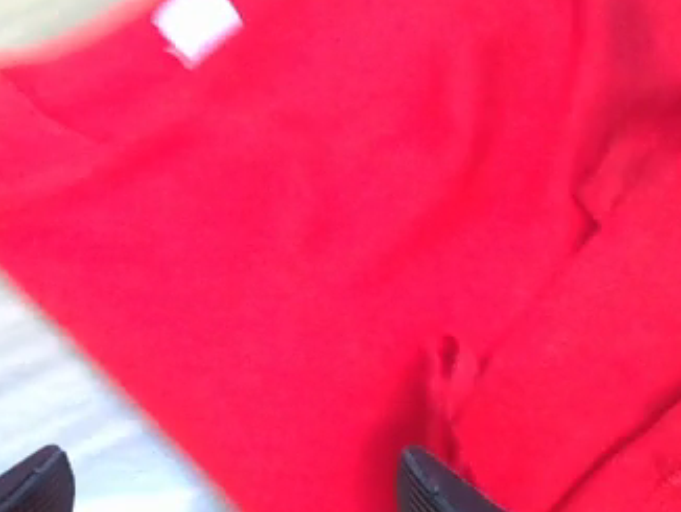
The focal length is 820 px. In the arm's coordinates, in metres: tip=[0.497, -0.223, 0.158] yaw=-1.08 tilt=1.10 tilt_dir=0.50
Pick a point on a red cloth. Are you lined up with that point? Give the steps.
Red cloth: at (502, 197)
Where the gripper would land, going straight down: (254, 506)
Error right in the image ≈ 0.088 m
Error up in the image ≈ 0.108 m
Image right, in the arm's axes = (cos(yaw), sin(yaw)) = (cos(-1.08), sin(-1.08)) = (0.471, -0.882)
Image up, in the arm's axes = (-sin(yaw), cos(yaw)) = (0.882, 0.471)
Move = error right × image right + error up × image up = 0.088 × (0.471, -0.882) + 0.108 × (0.882, 0.471) = (0.137, -0.027) m
Goal = tip + move = (0.497, -0.223) + (0.137, -0.027) = (0.634, -0.250) m
Length of the move = √(0.137² + (-0.027)²) = 0.140 m
Lined up (within 0.02 m)? 0.140 ≥ 0.02, so no
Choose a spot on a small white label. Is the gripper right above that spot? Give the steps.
Small white label: at (197, 17)
Where the gripper would land, going straight down: (254, 506)
Error right in the image ≈ -0.021 m
Error up in the image ≈ 0.183 m
Image right, in the arm's axes = (cos(yaw), sin(yaw)) = (cos(-1.08), sin(-1.08)) = (0.471, -0.882)
Image up, in the arm's axes = (-sin(yaw), cos(yaw)) = (0.882, 0.471)
Move = error right × image right + error up × image up = -0.021 × (0.471, -0.882) + 0.183 × (0.882, 0.471) = (0.152, 0.105) m
Goal = tip + move = (0.497, -0.223) + (0.152, 0.105) = (0.649, -0.118) m
Length of the move = √(0.152² + 0.105²) = 0.185 m
Lined up (within 0.02 m)? 0.185 ≥ 0.02, so no
